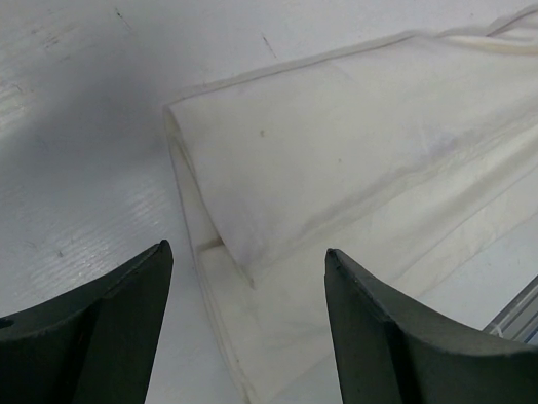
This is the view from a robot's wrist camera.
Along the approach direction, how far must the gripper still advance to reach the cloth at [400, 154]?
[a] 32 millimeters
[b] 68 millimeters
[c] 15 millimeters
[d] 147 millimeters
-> [d] 147 millimeters
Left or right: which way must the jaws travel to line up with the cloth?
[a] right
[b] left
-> [a] right
